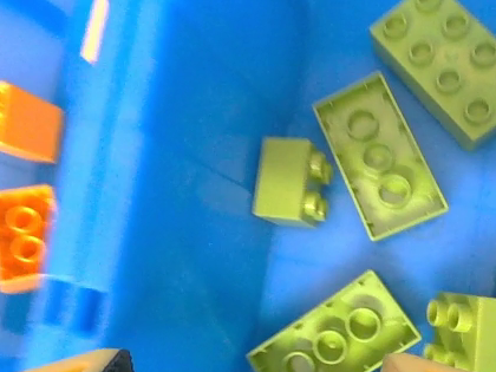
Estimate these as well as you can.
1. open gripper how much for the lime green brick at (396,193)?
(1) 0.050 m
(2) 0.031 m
2
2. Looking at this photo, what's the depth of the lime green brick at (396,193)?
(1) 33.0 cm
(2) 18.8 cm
2
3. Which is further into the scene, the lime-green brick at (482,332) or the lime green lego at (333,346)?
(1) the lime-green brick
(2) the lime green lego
2
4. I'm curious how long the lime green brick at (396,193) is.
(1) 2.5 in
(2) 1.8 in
1
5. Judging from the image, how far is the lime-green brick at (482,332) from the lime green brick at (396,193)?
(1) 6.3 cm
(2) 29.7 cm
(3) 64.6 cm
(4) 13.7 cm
1
